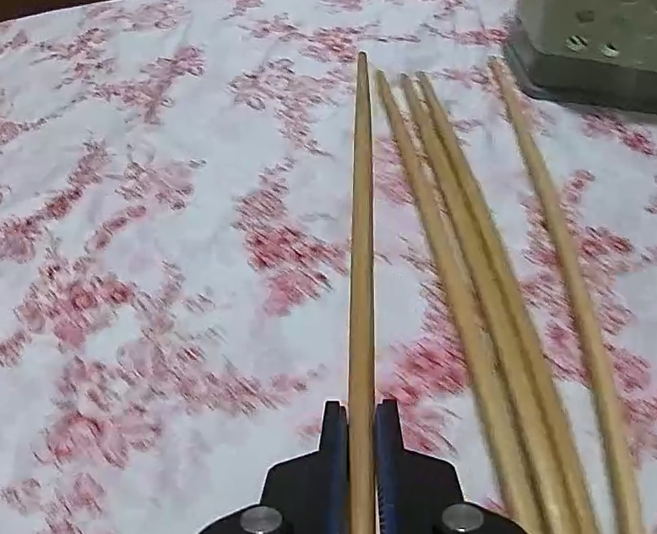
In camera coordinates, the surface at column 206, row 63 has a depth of 247 mm.
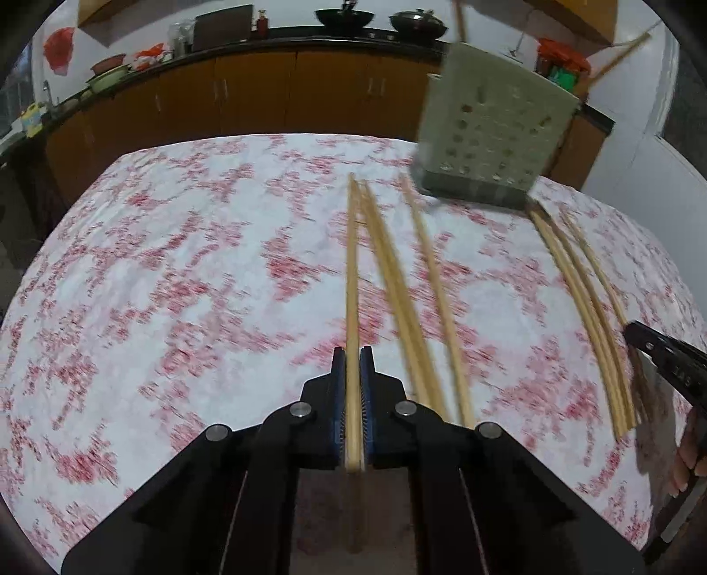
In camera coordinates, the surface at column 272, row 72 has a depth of 953 mm.
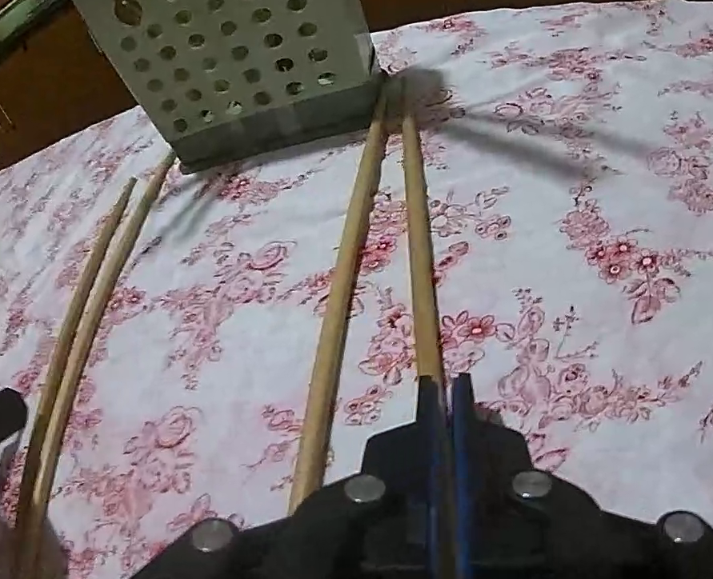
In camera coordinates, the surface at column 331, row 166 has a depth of 237 mm.
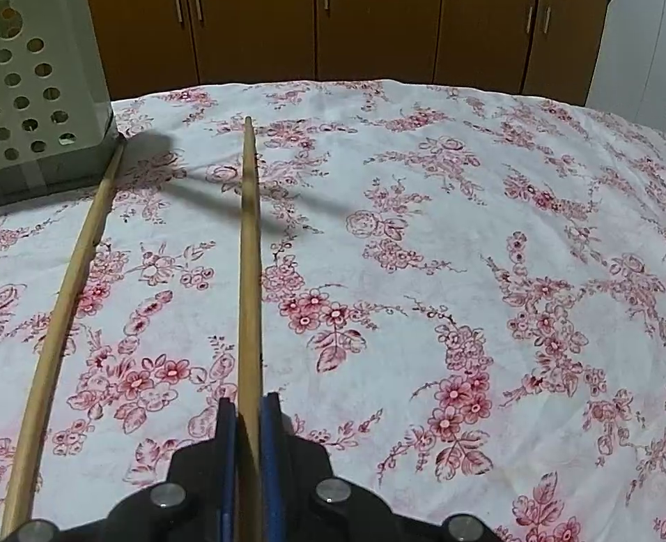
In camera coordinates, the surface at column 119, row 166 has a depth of 229 mm.
